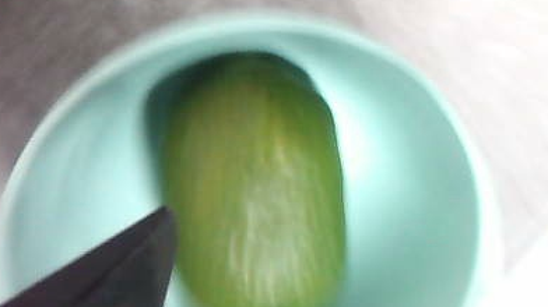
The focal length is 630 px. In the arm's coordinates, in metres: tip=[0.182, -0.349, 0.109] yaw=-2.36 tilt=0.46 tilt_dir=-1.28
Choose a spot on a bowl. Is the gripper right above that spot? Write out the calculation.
Bowl: at (429, 194)
Where the gripper would land: (335, 188)
Error right in the picture ≈ 0.030 m
Error up in the picture ≈ -0.005 m
Picture right, in the arm's axes = (cos(yaw), sin(yaw)) = (cos(-2.36), sin(-2.36)) = (-0.710, -0.704)
Picture up, in the arm's axes = (-sin(yaw), cos(yaw)) = (0.704, -0.710)
Move = error right × picture right + error up × picture up = 0.030 × (-0.710, -0.704) + (-0.005) × (0.704, -0.710) = (-0.025, -0.018) m
Target = tip + move = (0.182, -0.349) + (-0.025, -0.018) = (0.157, -0.367) m
Distance to move = √((-0.025)² + (-0.018)²) = 0.031 m
Lined up (within 0.02 m)? 0.031 ≥ 0.02, so no
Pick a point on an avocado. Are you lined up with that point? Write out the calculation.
Avocado: at (255, 216)
Where the gripper would land: (335, 188)
Error right in the picture ≈ -0.021 m
Error up in the picture ≈ -0.006 m
Picture right, in the arm's axes = (cos(yaw), sin(yaw)) = (cos(-2.36), sin(-2.36)) = (-0.710, -0.704)
Picture up, in the arm's axes = (-sin(yaw), cos(yaw)) = (0.704, -0.710)
Move = error right × picture right + error up × picture up = -0.021 × (-0.710, -0.704) + (-0.006) × (0.704, -0.710) = (0.011, 0.019) m
Target = tip + move = (0.182, -0.349) + (0.011, 0.019) = (0.193, -0.330) m
Distance to move = √(0.011² + 0.019²) = 0.022 m
Lined up (within 0.02 m)? 0.022 ≥ 0.02, so no
